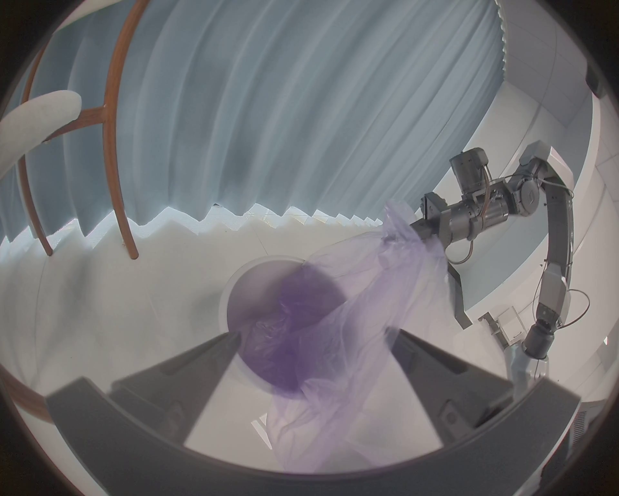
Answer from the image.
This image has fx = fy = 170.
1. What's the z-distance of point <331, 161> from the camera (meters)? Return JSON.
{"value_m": 0.730}
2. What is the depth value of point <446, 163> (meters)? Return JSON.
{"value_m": 1.331}
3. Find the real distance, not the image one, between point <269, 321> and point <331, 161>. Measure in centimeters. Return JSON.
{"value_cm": 71.2}
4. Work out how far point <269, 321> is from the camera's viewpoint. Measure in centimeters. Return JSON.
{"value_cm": 37.8}
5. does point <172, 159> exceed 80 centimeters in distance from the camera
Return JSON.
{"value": false}
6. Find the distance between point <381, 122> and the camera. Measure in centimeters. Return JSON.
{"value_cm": 66.3}
